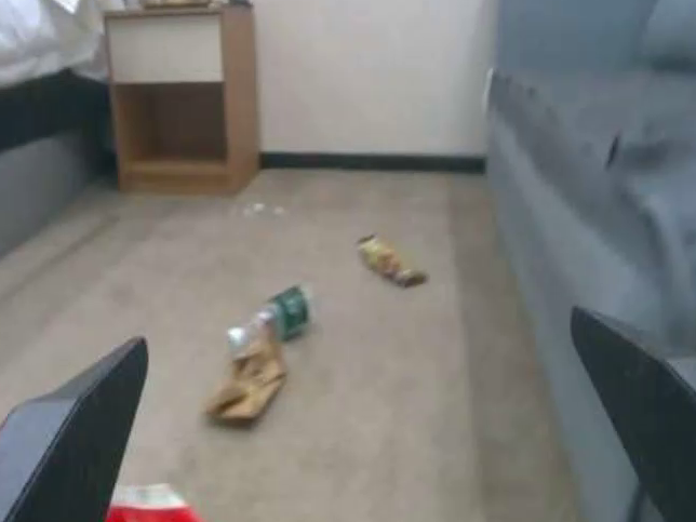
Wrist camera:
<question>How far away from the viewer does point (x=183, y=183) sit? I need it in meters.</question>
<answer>1.731 meters</answer>
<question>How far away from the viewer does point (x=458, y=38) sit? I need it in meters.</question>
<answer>1.819 meters</answer>
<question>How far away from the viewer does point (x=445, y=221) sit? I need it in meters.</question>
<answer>1.499 meters</answer>
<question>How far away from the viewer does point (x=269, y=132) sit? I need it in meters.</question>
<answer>1.980 meters</answer>
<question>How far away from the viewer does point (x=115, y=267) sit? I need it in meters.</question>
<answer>1.244 meters</answer>
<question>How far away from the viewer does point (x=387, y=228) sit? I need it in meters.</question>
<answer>1.453 meters</answer>
